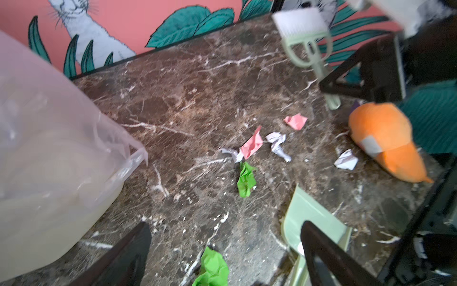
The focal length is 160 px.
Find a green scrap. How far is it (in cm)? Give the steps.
Position in the image: (213, 276)
Edges: (201, 266), (228, 275)
Size in pixels = sqrt((228 - 201)**2 + (275 - 266)**2) = 28 px
True size ~ 4.9 cm
Depth = focal length * true size / size in pixels = 160 * 4.9 / 28 = 28.0 cm
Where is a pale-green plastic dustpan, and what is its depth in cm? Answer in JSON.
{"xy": [305, 209], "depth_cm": 34.2}
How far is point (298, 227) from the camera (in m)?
0.33
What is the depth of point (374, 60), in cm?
17.5
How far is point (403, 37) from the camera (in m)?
0.16
